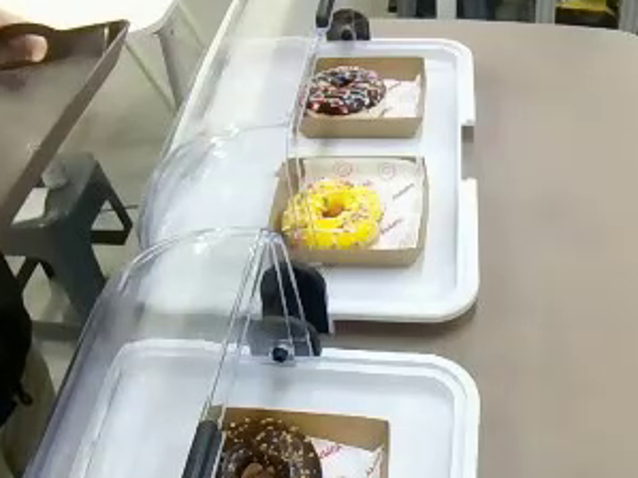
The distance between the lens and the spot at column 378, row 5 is 291.6 centimeters.
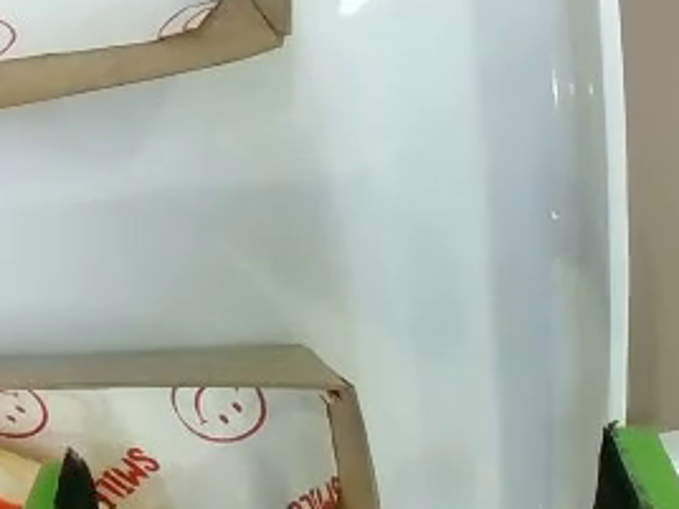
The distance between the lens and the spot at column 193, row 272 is 16.1 centimeters.
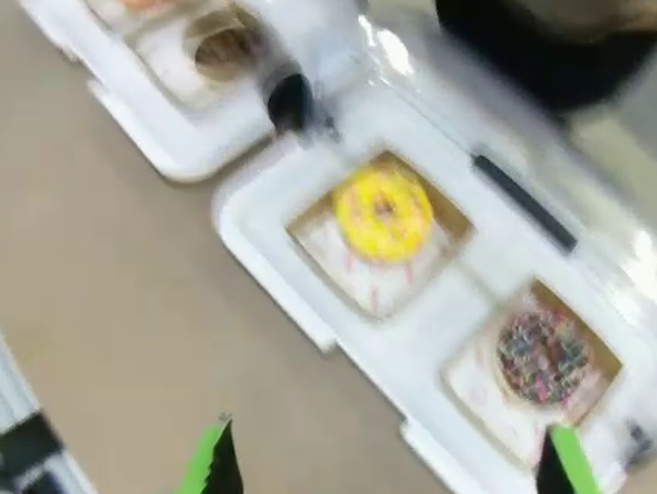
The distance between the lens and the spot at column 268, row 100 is 55.9 centimeters.
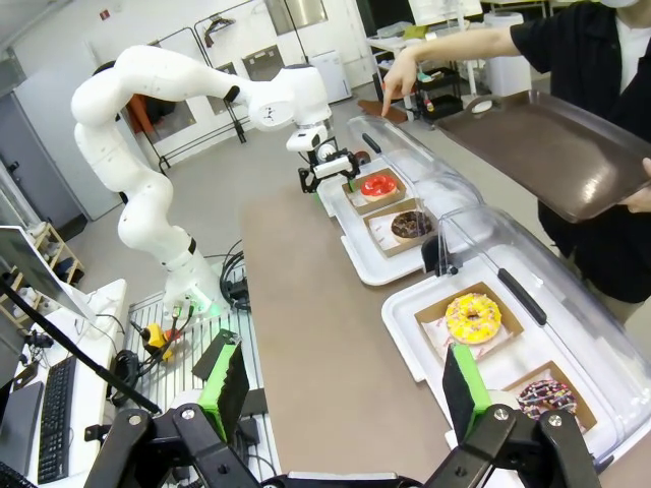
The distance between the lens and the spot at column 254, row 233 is 100.2 centimeters.
